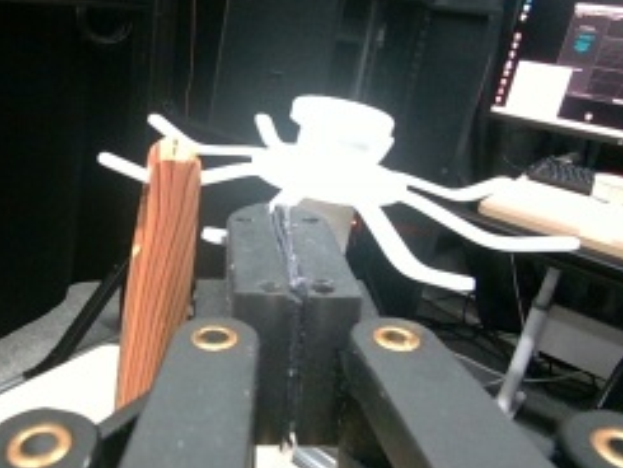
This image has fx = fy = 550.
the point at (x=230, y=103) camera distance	157 cm
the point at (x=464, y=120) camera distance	167 cm
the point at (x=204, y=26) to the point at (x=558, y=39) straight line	87 cm
